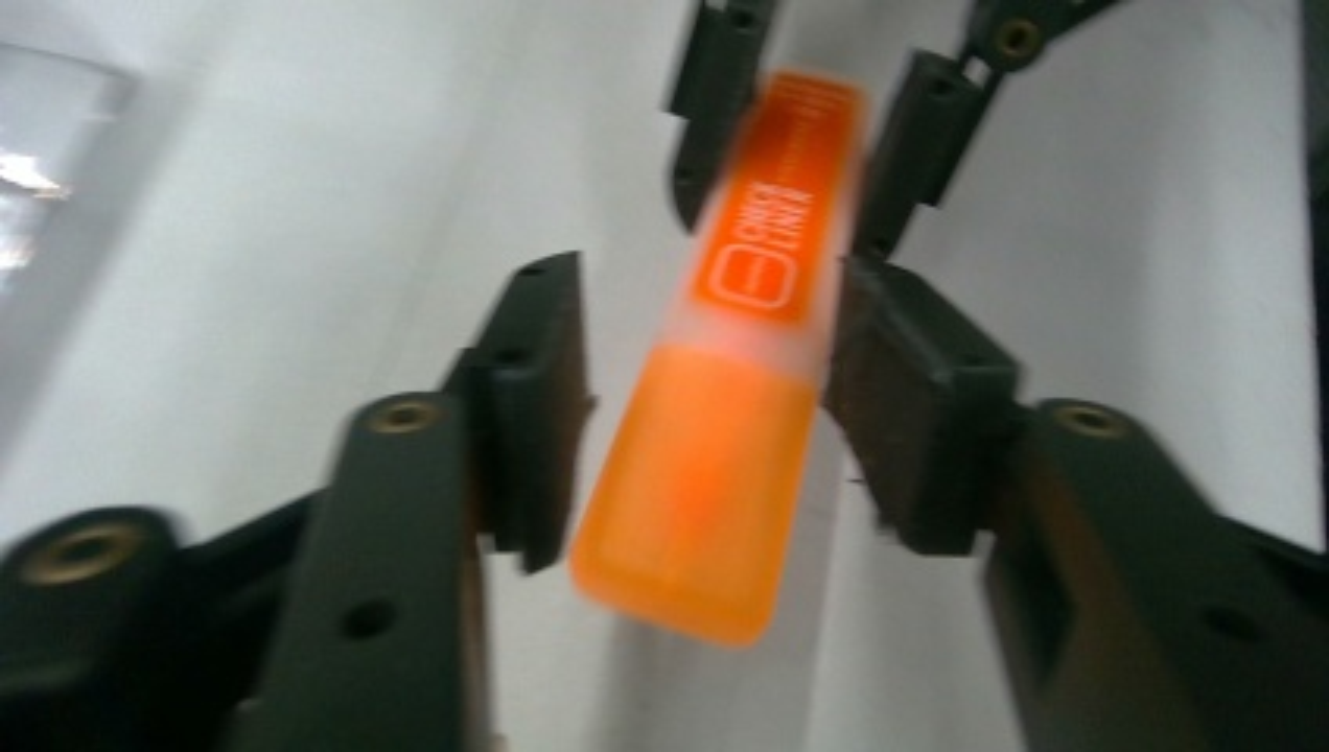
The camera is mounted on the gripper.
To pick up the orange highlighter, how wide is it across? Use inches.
approx. 1.0 in
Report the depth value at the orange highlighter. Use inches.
approx. 3.6 in
